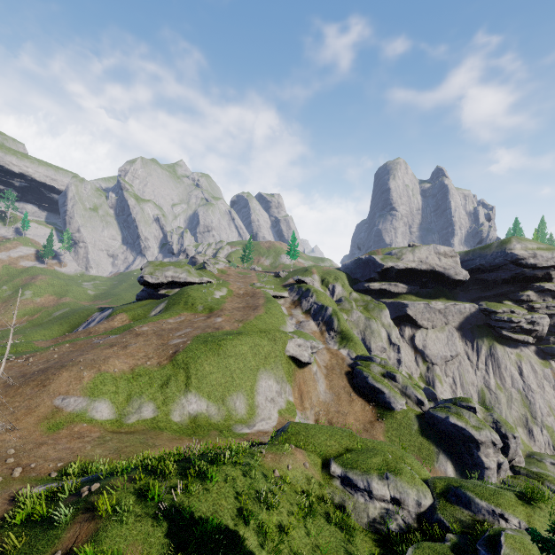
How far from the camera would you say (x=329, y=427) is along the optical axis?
1931 centimetres

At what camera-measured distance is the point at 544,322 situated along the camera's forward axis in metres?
58.3

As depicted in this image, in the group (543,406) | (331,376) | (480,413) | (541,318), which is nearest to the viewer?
(480,413)

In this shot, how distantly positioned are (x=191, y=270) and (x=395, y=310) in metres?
44.1

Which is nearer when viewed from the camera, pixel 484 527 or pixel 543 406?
pixel 484 527

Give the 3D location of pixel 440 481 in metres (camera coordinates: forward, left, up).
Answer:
(15.61, -8.92, -11.23)

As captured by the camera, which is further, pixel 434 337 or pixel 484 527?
pixel 434 337

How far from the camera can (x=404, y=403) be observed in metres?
29.3

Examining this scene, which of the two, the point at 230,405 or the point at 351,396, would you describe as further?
the point at 351,396

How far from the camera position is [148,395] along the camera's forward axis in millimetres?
22792

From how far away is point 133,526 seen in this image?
9450 millimetres

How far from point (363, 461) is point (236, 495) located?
8.12 m

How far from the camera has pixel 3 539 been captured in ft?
33.4

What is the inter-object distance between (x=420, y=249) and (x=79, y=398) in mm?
66881

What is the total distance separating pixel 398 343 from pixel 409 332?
11230 millimetres

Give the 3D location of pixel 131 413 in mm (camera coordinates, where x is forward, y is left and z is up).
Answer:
(21228, 10932, -10225)

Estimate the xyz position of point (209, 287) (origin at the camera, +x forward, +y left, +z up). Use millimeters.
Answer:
(48025, 11509, -1799)

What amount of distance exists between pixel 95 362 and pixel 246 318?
1730 centimetres

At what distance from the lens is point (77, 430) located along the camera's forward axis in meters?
18.4

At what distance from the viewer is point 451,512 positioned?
45.3ft

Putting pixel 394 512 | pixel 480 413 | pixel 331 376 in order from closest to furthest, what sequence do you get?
pixel 394 512 → pixel 480 413 → pixel 331 376

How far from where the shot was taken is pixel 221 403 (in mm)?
24267

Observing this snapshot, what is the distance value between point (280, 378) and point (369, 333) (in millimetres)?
28474
